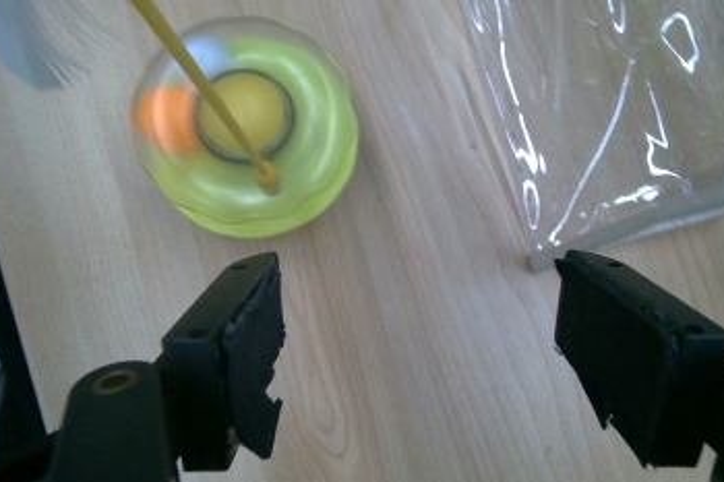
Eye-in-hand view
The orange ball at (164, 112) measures 2.1cm across.
